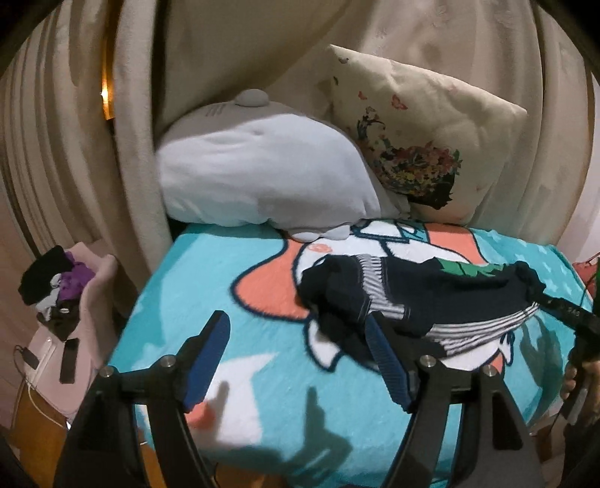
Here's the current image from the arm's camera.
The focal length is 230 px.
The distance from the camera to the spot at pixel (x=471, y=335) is 0.21 meters.
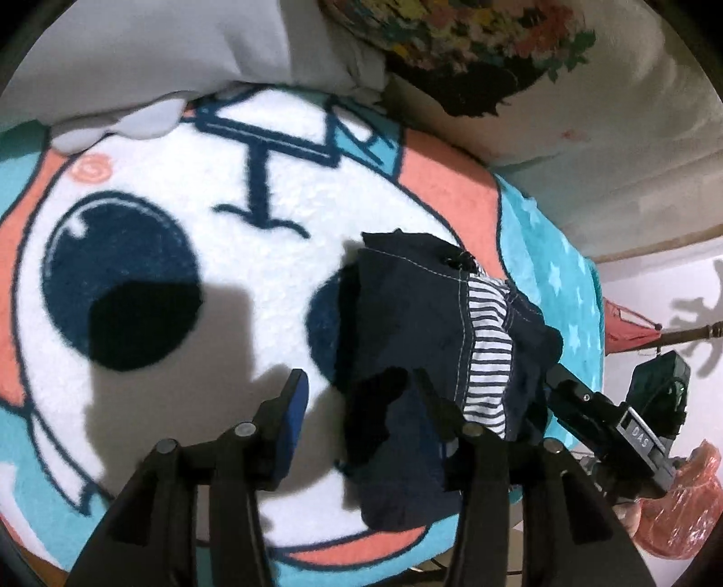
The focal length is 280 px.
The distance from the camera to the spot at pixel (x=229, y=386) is 0.12 meters.
